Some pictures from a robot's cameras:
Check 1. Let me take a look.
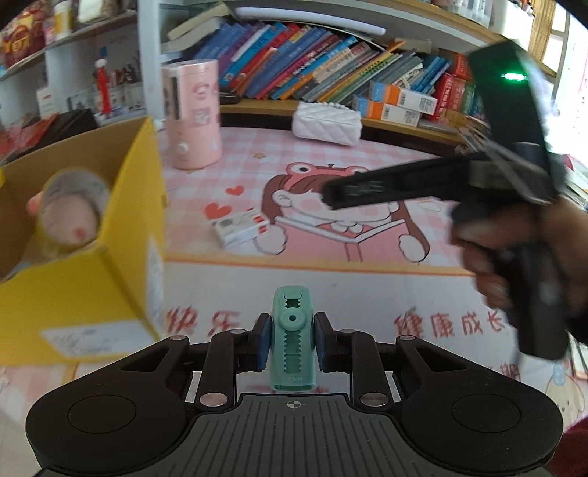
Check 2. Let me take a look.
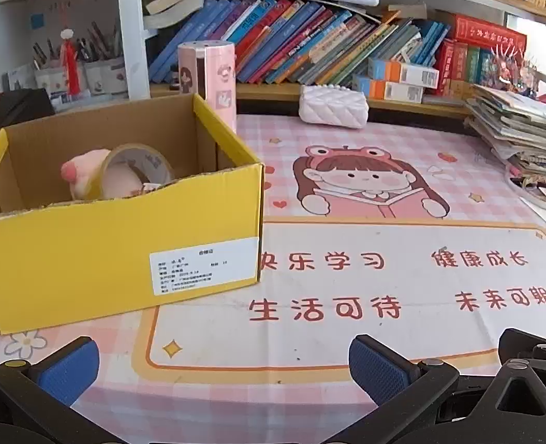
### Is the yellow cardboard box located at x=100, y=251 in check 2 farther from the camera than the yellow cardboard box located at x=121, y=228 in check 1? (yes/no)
Yes

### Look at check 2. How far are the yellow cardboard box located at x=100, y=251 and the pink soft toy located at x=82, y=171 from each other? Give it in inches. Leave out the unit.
5.5

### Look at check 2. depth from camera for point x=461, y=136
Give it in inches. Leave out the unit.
28.8

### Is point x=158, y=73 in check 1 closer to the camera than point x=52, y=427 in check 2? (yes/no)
No

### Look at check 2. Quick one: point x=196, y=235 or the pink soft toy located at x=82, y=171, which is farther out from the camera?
pink soft toy located at x=82, y=171

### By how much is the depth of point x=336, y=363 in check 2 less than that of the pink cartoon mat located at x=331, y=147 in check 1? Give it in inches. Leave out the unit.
7.7

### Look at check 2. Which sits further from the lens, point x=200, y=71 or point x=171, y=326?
point x=200, y=71

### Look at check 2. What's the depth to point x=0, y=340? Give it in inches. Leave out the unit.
10.0

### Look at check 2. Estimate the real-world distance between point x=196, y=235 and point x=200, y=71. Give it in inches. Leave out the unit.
11.8

